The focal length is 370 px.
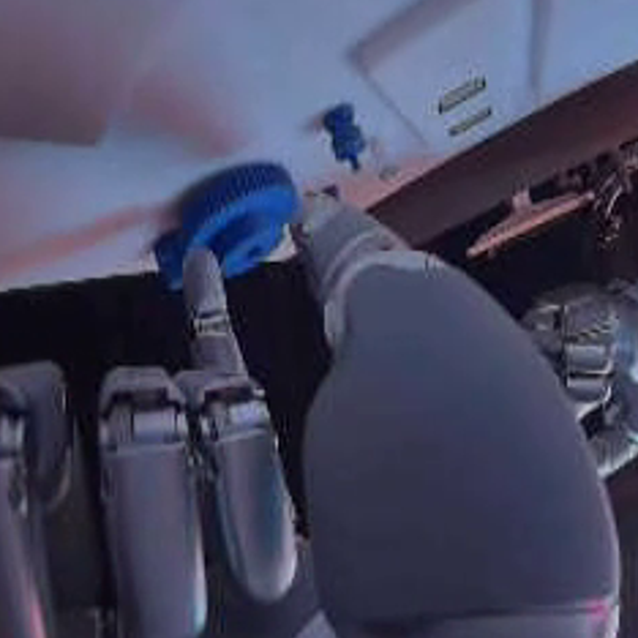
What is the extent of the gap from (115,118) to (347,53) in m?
0.073

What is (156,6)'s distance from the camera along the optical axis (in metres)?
0.060

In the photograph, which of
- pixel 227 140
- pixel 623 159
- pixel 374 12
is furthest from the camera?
pixel 623 159

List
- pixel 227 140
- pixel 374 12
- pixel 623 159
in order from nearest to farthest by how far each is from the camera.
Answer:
pixel 374 12, pixel 227 140, pixel 623 159

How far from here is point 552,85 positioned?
16.9cm

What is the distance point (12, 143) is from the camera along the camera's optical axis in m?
0.072

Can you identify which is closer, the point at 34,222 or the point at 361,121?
the point at 34,222

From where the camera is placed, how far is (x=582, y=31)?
0.387ft

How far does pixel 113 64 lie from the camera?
0.067 meters

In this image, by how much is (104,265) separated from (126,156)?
0.287 feet

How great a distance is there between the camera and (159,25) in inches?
2.56

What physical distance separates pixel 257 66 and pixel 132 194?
6.6cm

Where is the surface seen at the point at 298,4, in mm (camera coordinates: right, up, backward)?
(-5, 63, -80)

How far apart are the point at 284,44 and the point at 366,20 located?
0.082 feet

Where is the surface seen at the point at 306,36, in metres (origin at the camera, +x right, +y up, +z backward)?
(-0.003, 0.064, -0.094)

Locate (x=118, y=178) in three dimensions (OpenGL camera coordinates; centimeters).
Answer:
(-7.0, 4.0, -11.5)

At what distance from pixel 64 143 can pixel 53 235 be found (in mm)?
55

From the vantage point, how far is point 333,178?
0.208 meters

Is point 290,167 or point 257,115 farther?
point 290,167

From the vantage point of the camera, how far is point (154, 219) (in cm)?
15.6

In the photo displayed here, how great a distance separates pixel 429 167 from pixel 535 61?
0.392 ft

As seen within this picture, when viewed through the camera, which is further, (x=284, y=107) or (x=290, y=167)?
(x=290, y=167)

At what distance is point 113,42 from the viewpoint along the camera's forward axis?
0.203 feet
